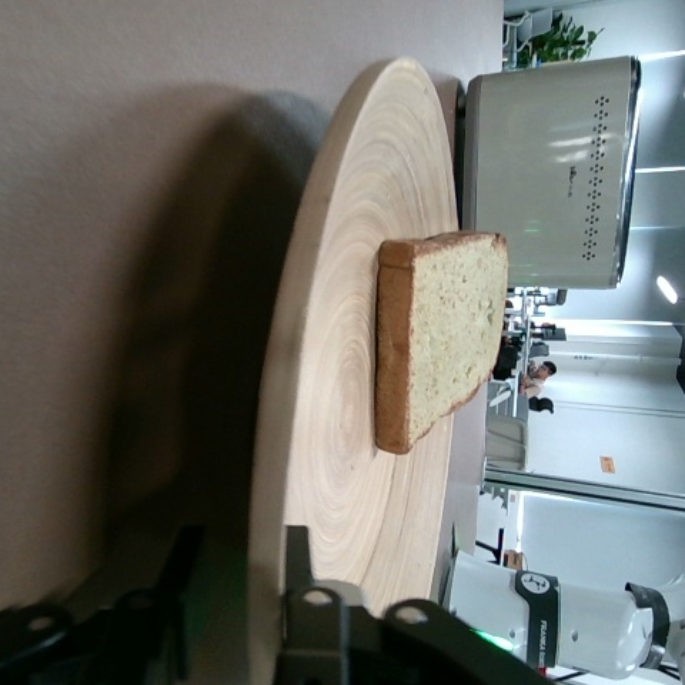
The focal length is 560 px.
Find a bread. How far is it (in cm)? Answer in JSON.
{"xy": [441, 334], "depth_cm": 29.0}
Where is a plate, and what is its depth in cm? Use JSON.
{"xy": [348, 358], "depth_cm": 23.6}
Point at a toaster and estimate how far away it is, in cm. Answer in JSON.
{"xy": [547, 171], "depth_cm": 58.4}
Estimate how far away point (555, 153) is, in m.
0.577
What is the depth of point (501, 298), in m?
0.371
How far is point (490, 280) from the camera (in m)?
0.341
